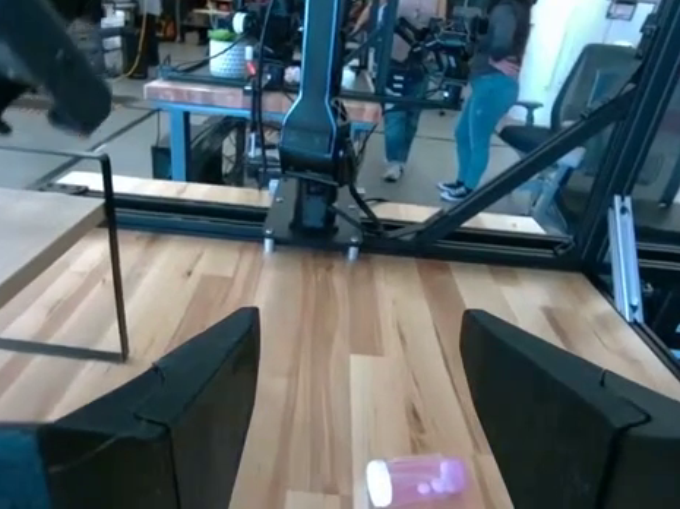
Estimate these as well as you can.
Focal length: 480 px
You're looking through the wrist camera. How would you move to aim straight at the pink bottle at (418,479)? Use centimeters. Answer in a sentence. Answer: The alignment correction needed for the pink bottle at (418,479) in the gripper's own frame is 4.9 cm to the right and 18.8 cm down.
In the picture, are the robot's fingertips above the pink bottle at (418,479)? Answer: Yes.
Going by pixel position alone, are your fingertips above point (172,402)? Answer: Yes.
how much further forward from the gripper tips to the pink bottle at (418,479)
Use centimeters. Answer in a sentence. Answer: Projected onto the approach axis, the distance from the fingertips to the pink bottle at (418,479) comes to 14.0 cm.
